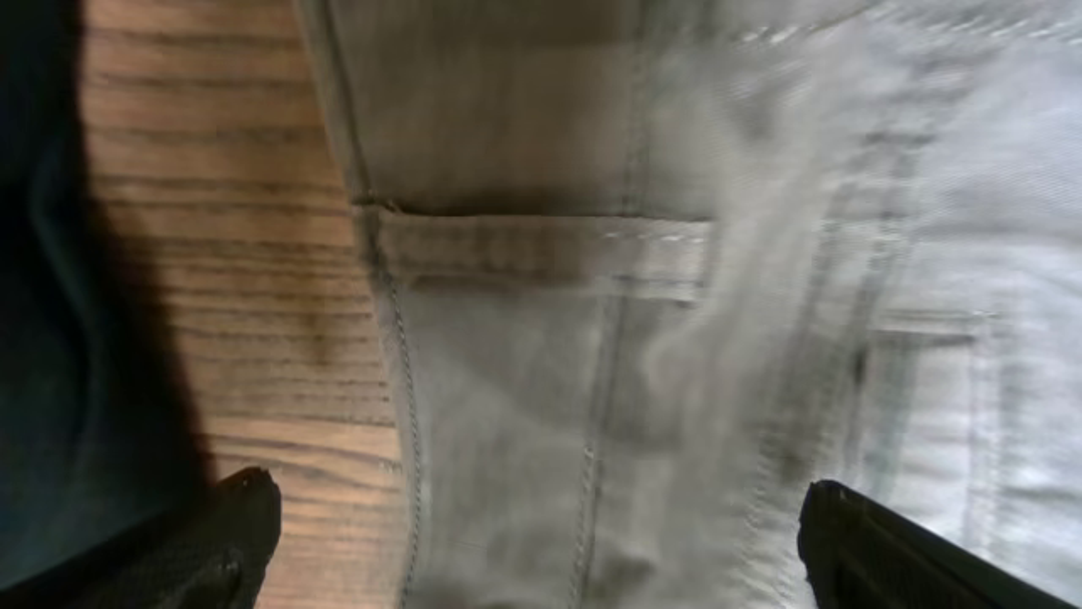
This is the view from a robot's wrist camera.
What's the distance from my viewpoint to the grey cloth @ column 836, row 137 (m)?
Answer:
The distance between the lens and the grey cloth @ column 836, row 137 is 0.094 m.
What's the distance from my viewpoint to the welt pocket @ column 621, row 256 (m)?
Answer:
The distance between the lens and the welt pocket @ column 621, row 256 is 0.101 m.
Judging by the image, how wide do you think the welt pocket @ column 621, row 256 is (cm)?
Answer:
From the image, the width of the welt pocket @ column 621, row 256 is estimated at 1.3 cm.
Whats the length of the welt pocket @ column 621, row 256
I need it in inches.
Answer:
Lengthwise, the welt pocket @ column 621, row 256 comes in at around 2.5 in.
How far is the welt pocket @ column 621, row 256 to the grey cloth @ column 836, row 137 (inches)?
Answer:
The welt pocket @ column 621, row 256 and the grey cloth @ column 836, row 137 are 1.7 in apart.
